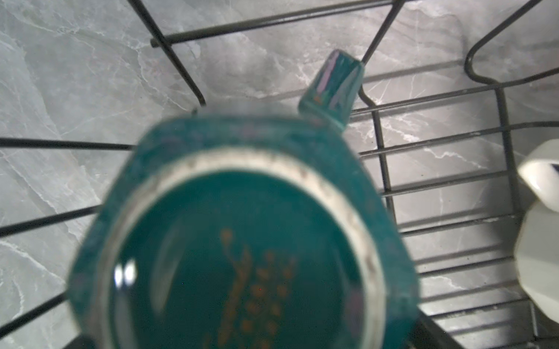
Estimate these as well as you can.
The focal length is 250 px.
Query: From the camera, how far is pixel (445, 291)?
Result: Roughly 188 millimeters.
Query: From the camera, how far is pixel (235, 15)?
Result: Roughly 172 millimeters.
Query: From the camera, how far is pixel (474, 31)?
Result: Roughly 184 millimeters.
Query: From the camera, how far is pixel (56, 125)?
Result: Roughly 166 millimeters.
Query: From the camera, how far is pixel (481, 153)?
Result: Roughly 188 millimeters.
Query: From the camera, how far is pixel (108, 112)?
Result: Roughly 168 millimeters.
